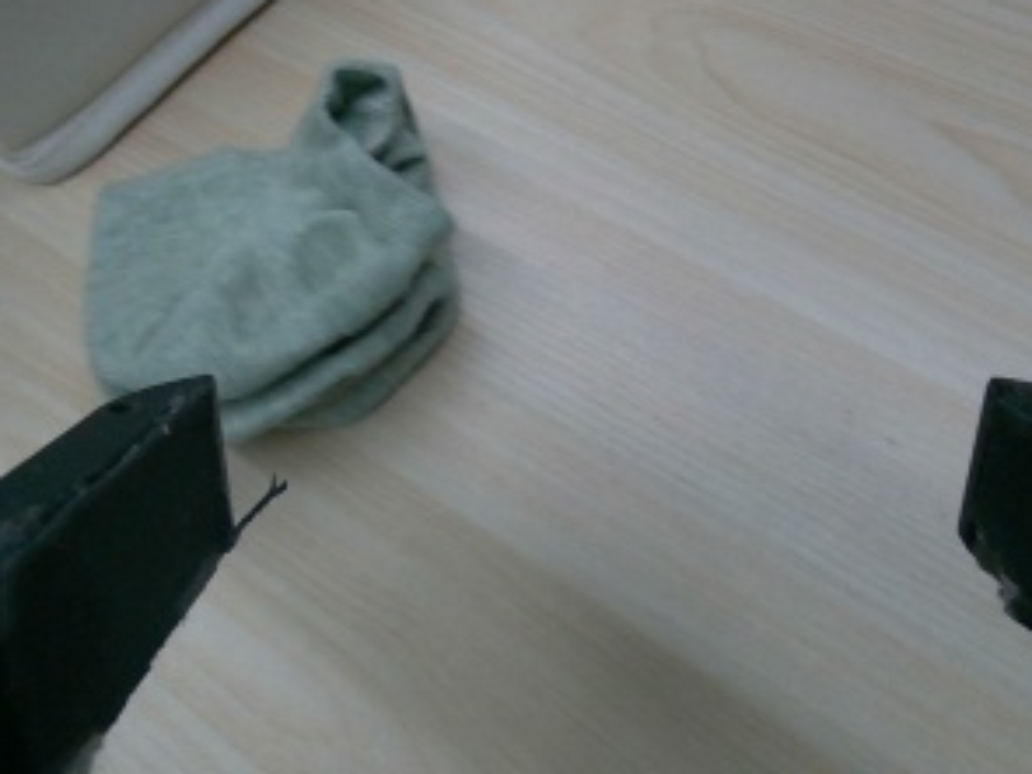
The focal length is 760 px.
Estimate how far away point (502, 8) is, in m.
0.23
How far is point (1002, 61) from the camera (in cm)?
20.5
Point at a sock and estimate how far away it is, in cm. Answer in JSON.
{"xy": [264, 274], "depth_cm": 15.6}
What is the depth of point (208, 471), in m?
0.08
